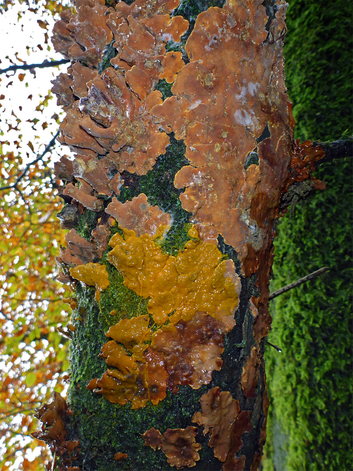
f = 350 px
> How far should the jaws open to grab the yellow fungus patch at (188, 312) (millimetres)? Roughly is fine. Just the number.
86
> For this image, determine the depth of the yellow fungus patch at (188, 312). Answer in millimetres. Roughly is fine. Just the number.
184
